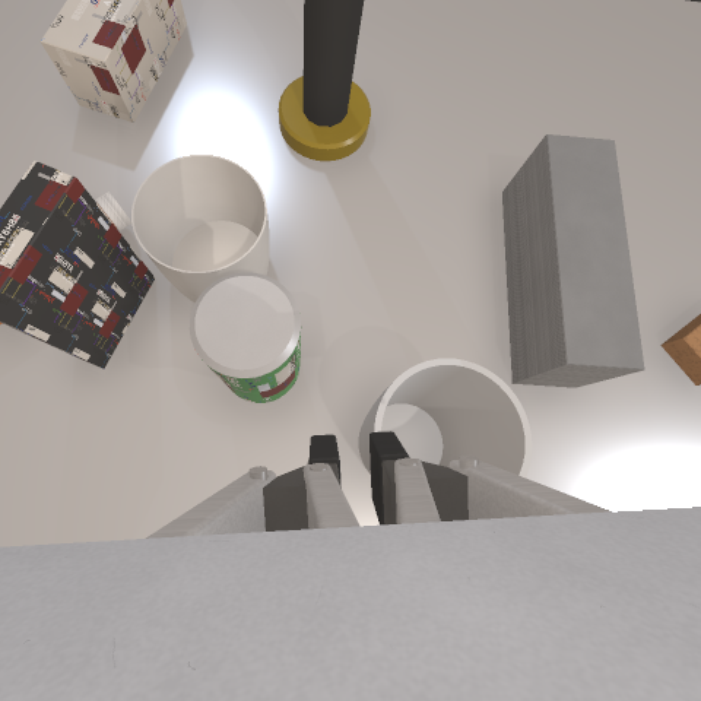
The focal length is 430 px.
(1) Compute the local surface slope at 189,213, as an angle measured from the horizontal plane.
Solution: approx. 85°
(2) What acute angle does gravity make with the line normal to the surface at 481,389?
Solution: approx. 88°
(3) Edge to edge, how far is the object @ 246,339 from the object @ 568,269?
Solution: approx. 18.6 centimetres
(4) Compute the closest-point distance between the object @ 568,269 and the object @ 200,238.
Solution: approx. 21.7 centimetres
